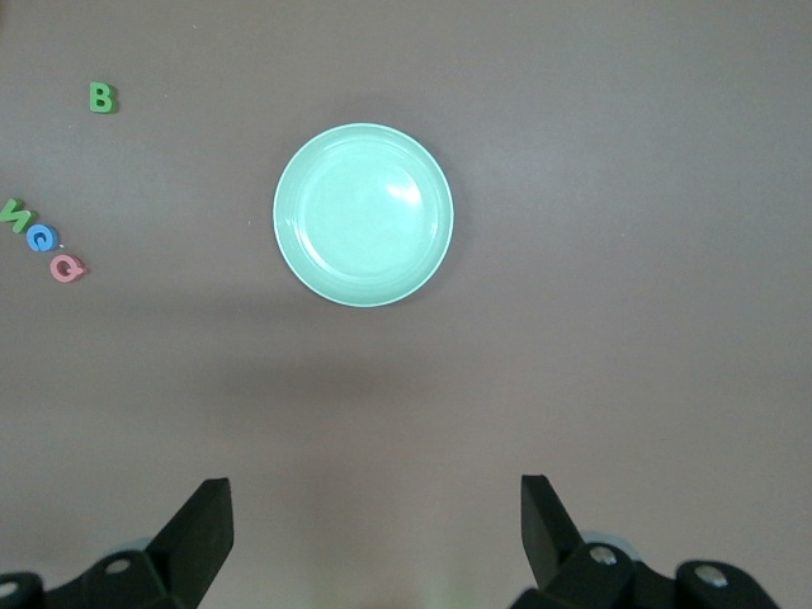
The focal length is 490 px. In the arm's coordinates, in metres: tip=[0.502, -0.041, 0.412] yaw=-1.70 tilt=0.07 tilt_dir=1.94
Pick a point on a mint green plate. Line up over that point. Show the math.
Mint green plate: at (362, 202)
Where the gripper would land: (417, 304)
Offset right in the image ≈ -0.061 m
Offset up in the image ≈ 0.118 m
Image right, in the arm's axes = (cos(yaw), sin(yaw)) = (cos(-1.70), sin(-1.70)) = (-0.129, -0.992)
Image up, in the arm's axes = (-sin(yaw), cos(yaw)) = (0.992, -0.129)
Move = offset right · image right + offset up · image up = -0.061 · (-0.129, -0.992) + 0.118 · (0.992, -0.129) = (0.125, 0.045) m
Goal = tip + move = (0.502, -0.041) + (0.125, 0.045) = (0.627, 0.004) m
Length of the move = √(0.125² + 0.045²) = 0.133 m
Lined up before moving (within 0.02 m)? 0.133 ≥ 0.02, so no
